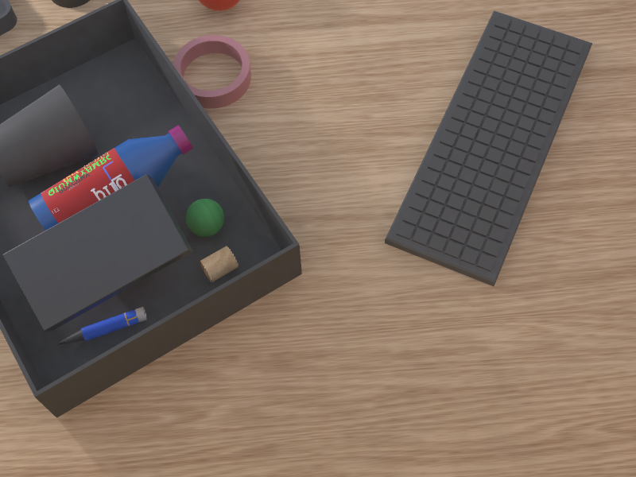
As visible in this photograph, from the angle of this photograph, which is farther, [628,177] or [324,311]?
[628,177]

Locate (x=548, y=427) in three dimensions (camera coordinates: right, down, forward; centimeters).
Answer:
(23.6, 19.3, 90.8)

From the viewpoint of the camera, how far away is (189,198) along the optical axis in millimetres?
1033

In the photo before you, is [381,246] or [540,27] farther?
[540,27]

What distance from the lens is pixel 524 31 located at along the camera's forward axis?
1.119m

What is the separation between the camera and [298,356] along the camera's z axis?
0.947 metres

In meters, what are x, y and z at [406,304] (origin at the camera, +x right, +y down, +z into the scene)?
(0.097, 0.072, 0.971)

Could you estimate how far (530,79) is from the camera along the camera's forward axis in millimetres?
1082

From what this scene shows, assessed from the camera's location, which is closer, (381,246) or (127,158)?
(127,158)

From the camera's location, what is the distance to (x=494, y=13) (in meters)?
1.133

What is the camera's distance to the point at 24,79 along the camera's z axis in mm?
1087

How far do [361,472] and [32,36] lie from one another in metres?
0.693

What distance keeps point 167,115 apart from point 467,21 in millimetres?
402

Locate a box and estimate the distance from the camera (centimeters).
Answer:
(97, 253), 89.1 centimeters

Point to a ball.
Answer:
(204, 217)

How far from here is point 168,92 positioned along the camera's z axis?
1.101 meters

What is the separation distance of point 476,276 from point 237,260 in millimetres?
265

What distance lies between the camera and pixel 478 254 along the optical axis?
97.8 centimetres

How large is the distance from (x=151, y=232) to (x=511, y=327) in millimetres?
394
